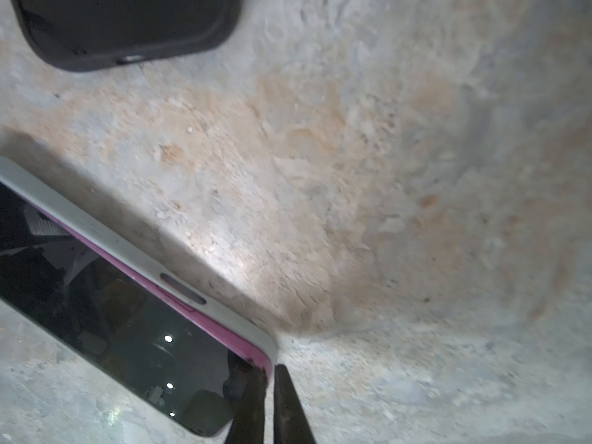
Question: If the hand sits mid-frame, which side of it, right or left, has less room to spare because of the phone at column 82, row 33?
Answer: left

Question: If the hand sits mid-frame, which side of it, left or right, has more room to spare because of the black case at column 70, row 58?
Answer: right

Question: As a diptych made by cutting this image in two, which panel shows the phone at column 82, row 33, right or left?
Answer: left

